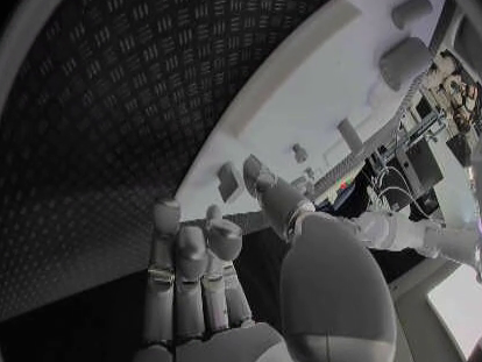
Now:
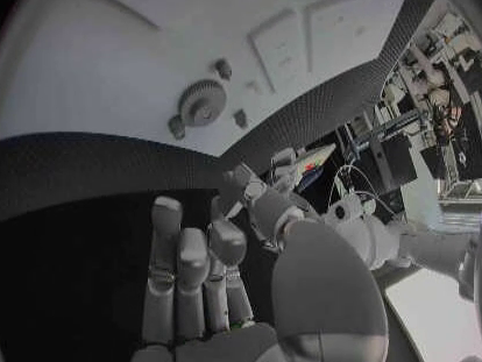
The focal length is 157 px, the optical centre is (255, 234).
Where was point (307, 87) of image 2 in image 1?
[347, 154]
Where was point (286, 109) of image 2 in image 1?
[333, 168]
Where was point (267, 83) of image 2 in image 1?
[326, 165]
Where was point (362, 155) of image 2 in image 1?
[391, 167]
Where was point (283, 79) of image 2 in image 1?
[335, 159]
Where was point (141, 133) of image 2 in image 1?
[258, 208]
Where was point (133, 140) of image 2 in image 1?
[251, 212]
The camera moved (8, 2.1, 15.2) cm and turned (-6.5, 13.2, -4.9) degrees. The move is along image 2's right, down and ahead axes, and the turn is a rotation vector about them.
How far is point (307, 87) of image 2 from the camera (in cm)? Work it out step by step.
Same point in image 1: (347, 154)
Lens distortion: too large to triangulate
Depth by eye: about 23.1 cm
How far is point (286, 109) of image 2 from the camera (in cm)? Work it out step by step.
Same point in image 1: (333, 168)
Lens distortion: too large to triangulate
Depth by eye: about 28.9 cm
